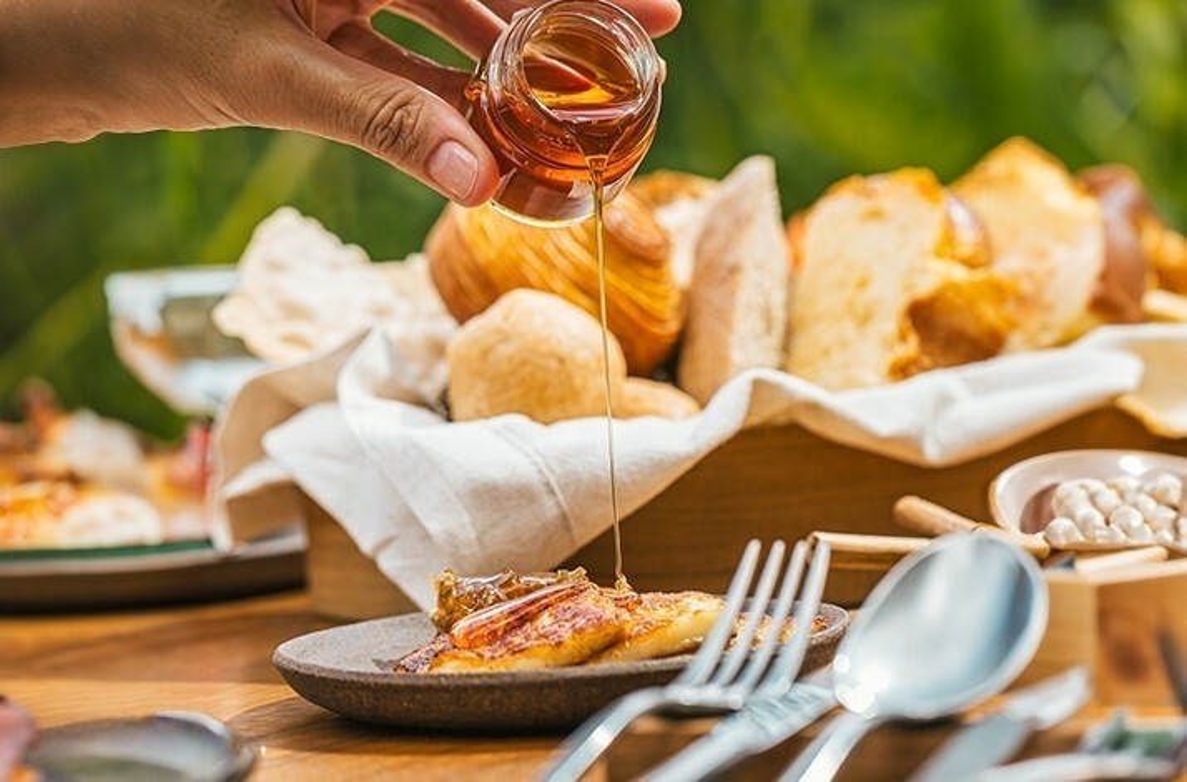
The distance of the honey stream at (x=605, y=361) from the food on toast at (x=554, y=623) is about 11.6 cm.
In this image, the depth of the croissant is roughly 99.1 cm.
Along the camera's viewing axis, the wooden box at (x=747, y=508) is 95.5 cm out.
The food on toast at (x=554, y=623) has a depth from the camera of 74.5 cm.
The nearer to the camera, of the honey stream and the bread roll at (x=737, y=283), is the honey stream.
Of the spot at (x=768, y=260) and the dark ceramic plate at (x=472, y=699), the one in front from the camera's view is the dark ceramic plate at (x=472, y=699).
